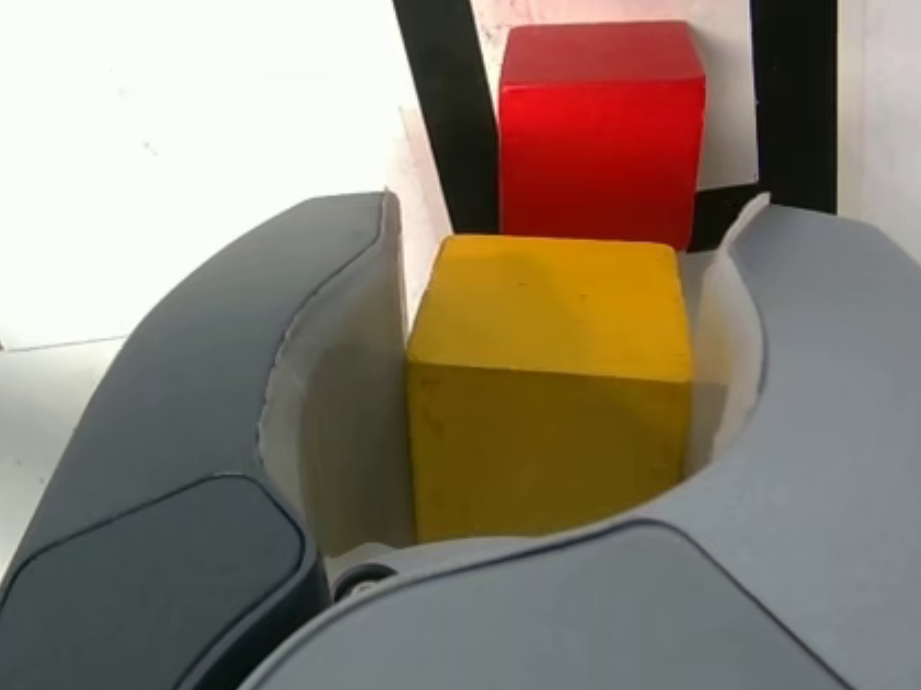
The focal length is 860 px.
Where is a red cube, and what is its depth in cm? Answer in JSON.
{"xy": [603, 102], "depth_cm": 16.7}
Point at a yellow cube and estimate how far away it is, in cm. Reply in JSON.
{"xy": [548, 376], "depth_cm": 11.7}
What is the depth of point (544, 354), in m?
0.12
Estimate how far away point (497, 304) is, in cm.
13.1
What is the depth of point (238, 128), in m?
0.23
